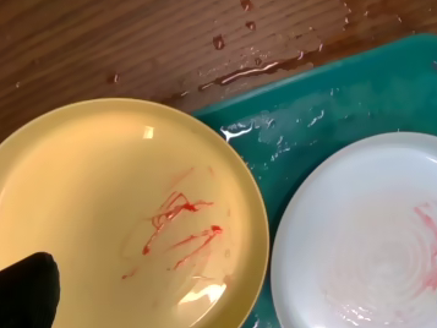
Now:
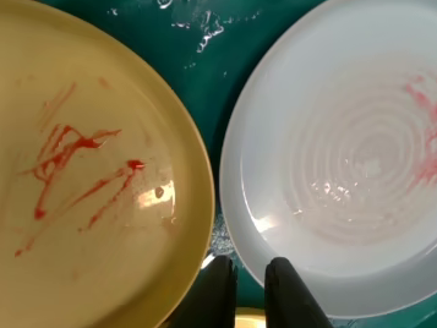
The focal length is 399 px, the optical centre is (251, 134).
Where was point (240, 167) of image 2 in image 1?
[287, 245]
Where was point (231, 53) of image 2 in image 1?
[293, 165]
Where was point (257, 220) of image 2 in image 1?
[297, 297]
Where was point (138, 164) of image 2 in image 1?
[218, 229]
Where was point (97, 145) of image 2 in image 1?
[196, 209]
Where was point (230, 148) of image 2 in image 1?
[283, 233]
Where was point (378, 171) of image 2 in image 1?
[392, 273]
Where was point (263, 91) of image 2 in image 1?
[311, 193]
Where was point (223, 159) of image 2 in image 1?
[276, 241]
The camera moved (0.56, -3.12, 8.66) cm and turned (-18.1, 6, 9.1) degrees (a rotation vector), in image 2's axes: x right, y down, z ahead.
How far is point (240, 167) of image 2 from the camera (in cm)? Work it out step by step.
Match in image 1: (287, 245)
Lens distortion: small
With the camera's turn undone = (287, 245) rotated by (18.1, -6, -9.1) degrees = (251, 113)
Disparity in y = 113 - 167 = -54 px
Pixels from centre = 113 - 134 = -21 px
Depth = (focal length * move down - pixels from centre * move ahead) / disparity = (399 * (-3.12) - (-21) * 8.66) / (-54) = (-1244.88 - (-181.86)) / (-54) = -1063.02 / (-54) = 19.7 cm
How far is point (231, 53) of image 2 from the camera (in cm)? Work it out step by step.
Match in image 1: (293, 165)
Lens distortion: small
With the camera's turn undone = (293, 165) rotated by (18.1, -6, -9.1) degrees = (246, 34)
Disparity in y = 34 - 53 = -19 px
Pixels from centre = 34 - 134 = -100 px
Depth = (focal length * move down - pixels from centre * move ahead) / disparity = (399 * (-3.12) - (-100) * 8.66) / (-19) = (-1244.88 - (-866)) / (-19) = -378.88 / (-19) = 19.9 cm
